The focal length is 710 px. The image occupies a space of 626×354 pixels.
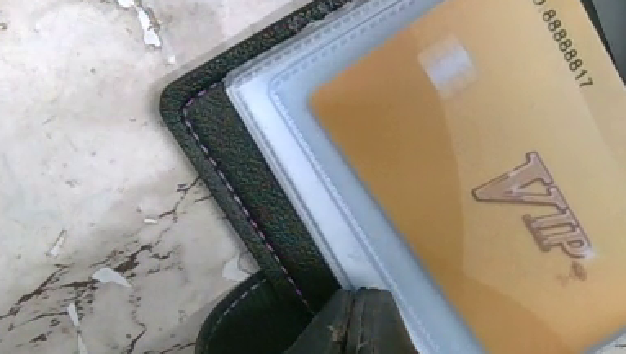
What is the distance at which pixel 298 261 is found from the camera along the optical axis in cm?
14.4

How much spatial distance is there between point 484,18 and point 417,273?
0.174 feet

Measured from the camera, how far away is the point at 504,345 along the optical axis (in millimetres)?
152

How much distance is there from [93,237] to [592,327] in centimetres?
10.6

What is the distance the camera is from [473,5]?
13.3 cm

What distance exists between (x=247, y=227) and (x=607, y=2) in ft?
0.283

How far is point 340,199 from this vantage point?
14.1cm

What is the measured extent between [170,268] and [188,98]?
0.034 m

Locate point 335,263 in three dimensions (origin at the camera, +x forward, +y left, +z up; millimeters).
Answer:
(145, -5, -18)

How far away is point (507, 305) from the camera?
149mm

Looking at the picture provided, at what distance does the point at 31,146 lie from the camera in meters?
0.131

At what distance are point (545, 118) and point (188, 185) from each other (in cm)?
7.1

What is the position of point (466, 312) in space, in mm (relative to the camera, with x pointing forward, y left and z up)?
(150, -33, -29)

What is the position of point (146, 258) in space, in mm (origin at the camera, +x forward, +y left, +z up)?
(140, 32, -16)

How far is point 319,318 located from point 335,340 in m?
0.014

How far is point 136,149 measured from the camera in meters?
0.136

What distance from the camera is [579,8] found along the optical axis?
5.31 inches

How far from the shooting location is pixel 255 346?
0.147 metres
